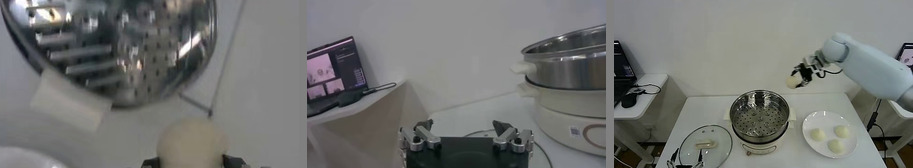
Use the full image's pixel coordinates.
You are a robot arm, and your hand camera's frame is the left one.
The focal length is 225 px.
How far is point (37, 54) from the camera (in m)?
0.276
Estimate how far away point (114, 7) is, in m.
0.357
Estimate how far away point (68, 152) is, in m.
0.438
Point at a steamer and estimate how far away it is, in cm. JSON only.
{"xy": [109, 40], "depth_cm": 35.0}
